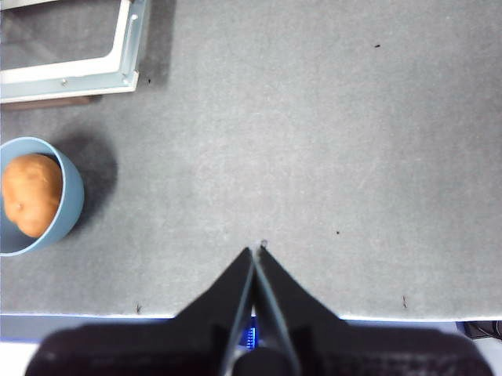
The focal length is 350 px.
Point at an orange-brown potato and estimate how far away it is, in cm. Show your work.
Location: (32, 178)
Endpoints: (32, 154), (32, 236)
Size in the image = 236 - 154 = 82 px
Physical size ≈ 8.3 cm
Depth = focal length × physical size / size in the image = 350 × 8.3 / 82 = 35.4 cm
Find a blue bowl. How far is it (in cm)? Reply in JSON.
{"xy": [14, 243], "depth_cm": 36.7}
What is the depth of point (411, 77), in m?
0.33
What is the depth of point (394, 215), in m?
0.31
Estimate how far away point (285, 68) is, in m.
0.37
